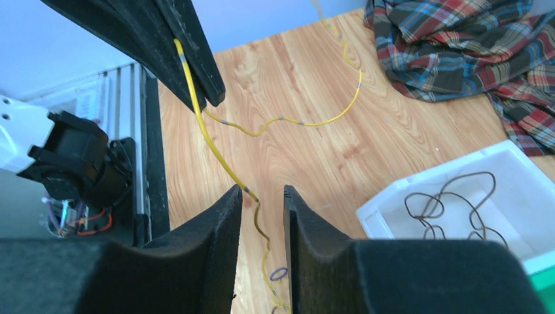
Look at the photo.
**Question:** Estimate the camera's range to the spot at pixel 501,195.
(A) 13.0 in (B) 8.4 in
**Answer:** A

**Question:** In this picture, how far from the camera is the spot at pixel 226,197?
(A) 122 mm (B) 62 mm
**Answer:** A

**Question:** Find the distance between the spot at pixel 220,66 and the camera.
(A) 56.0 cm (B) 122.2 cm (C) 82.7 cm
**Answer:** A

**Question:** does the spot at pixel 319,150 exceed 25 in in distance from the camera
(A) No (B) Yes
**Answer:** A

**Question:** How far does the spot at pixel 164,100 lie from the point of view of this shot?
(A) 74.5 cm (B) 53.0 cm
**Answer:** B

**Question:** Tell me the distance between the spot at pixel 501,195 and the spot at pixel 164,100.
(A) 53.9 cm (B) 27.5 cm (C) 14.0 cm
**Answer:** A

